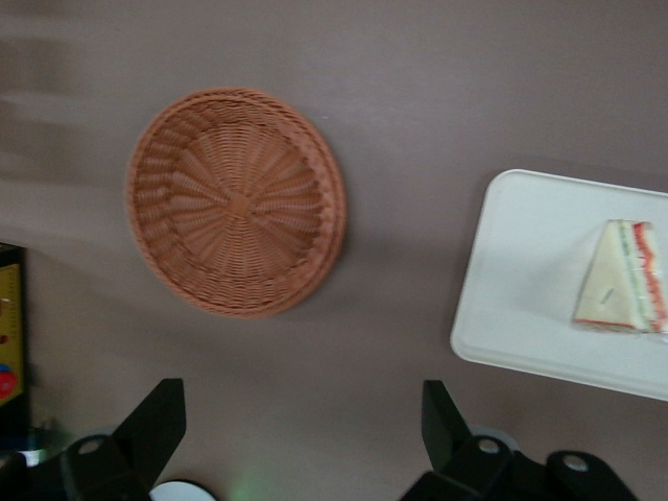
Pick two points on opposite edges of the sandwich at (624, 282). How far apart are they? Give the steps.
Real size ≈ 14.4 cm
Opposite edges: (620, 330), (630, 221)
Size in the image = √((630 − 620)² + (330 − 221)²) = 109 px
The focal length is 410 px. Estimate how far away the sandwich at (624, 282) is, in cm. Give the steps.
Distance from the camera = focal length × real size / size in the image = 410 × 14.4 / 109 = 54.2 cm
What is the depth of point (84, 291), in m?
0.64
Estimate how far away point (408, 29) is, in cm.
48.8
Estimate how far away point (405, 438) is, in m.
0.61
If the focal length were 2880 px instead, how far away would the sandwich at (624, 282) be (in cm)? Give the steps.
Distance from the camera = focal length × real size / size in the image = 2880 × 14.4 / 109 = 380.5 cm
